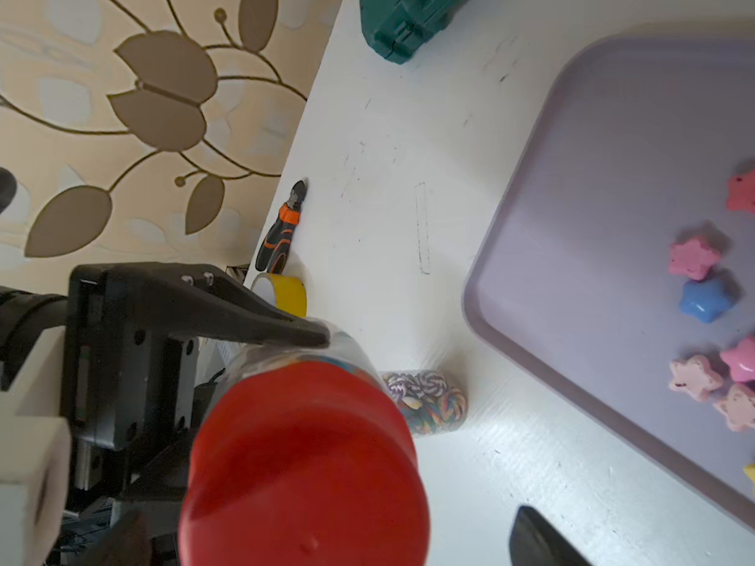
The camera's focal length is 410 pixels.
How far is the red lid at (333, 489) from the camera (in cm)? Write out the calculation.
Physical size ~ 5.9 cm
Opposite edges: (178, 532), (417, 467)
Apparent size = sqrt((417 - 178)**2 + (532 - 467)**2) = 248 px
Distance from the camera = focal length * physical size / apparent size = 410 * 5.9 / 248 = 9.8 cm
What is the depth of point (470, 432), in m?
0.36
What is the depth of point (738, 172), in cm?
22.7
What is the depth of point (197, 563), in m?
0.10
